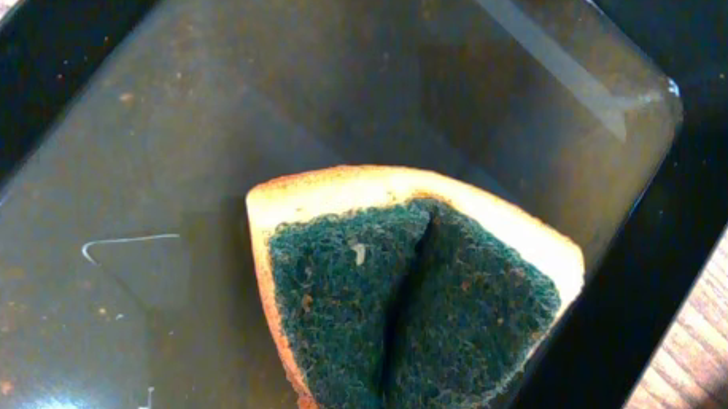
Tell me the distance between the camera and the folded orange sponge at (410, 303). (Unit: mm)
81 mm
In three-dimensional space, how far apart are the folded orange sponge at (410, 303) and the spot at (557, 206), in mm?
126 mm
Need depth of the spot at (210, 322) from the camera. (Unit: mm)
158 mm
